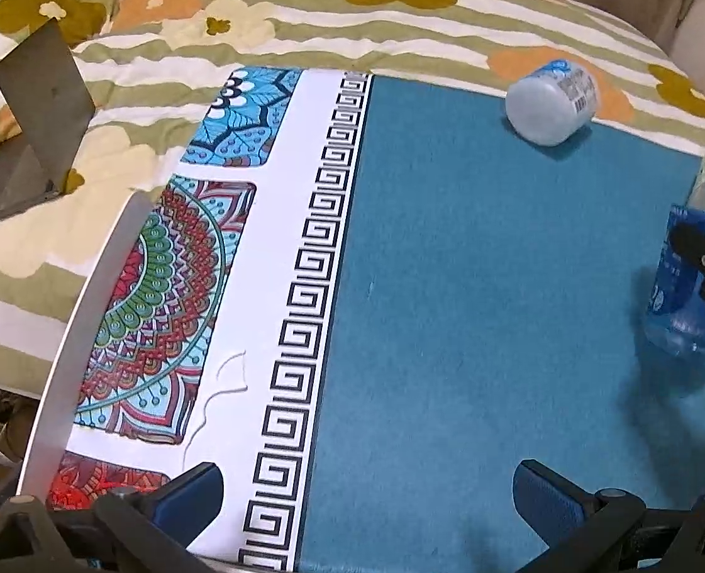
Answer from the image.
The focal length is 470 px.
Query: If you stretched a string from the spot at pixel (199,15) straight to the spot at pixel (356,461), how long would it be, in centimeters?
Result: 102.6
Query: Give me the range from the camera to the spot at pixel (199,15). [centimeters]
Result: 88.2
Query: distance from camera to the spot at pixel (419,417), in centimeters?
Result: 22.7
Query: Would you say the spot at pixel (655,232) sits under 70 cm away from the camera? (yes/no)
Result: yes
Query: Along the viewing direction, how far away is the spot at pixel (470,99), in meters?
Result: 0.389
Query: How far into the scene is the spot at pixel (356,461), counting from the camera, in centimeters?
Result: 21.4
